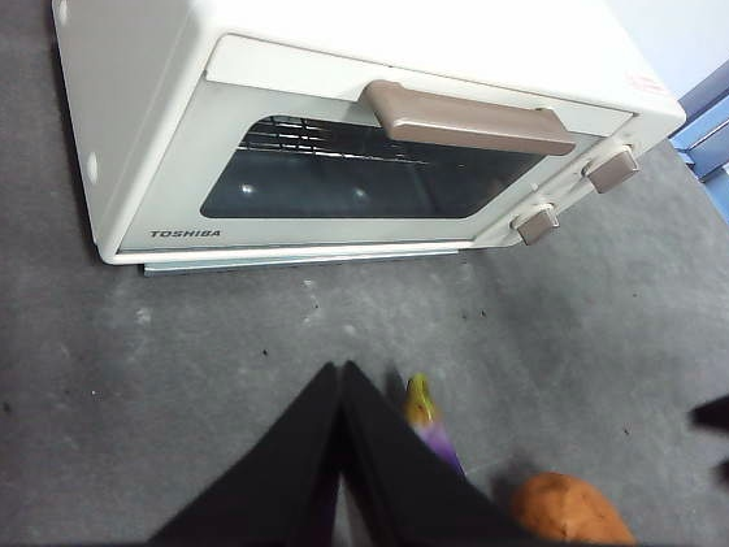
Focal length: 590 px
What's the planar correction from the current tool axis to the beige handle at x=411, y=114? Right by 2.9cm, up by 3.1cm
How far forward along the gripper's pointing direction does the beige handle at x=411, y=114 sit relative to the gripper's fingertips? 15.4cm
